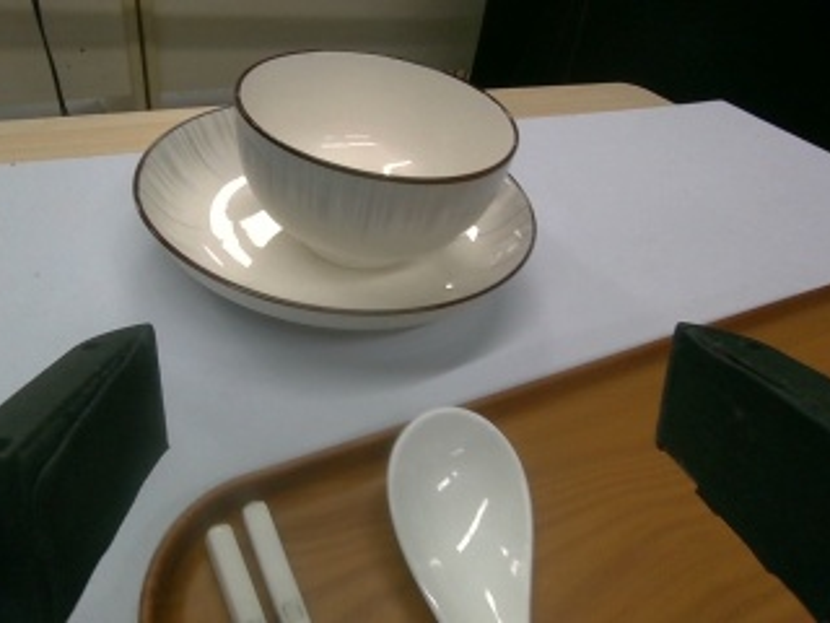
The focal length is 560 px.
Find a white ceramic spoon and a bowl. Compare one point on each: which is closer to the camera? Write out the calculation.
White ceramic spoon: at (457, 486), depth ≈ 16.3 cm
Bowl: at (377, 144), depth ≈ 27.1 cm
Comparison: 16.3 < 27.1
Answer: white ceramic spoon
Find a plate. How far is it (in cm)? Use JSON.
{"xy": [206, 216], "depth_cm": 26.6}
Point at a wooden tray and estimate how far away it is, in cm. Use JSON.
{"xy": [644, 559], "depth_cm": 17.0}
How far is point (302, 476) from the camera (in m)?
0.167
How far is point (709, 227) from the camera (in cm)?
34.5
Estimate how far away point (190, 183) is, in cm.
27.4
